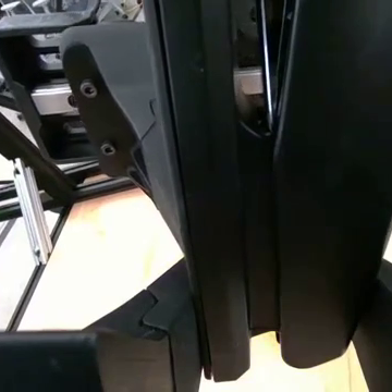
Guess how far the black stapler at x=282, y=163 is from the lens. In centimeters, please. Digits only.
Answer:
5.8
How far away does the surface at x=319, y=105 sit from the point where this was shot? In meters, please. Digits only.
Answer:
0.052
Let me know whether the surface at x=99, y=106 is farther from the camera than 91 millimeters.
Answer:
yes
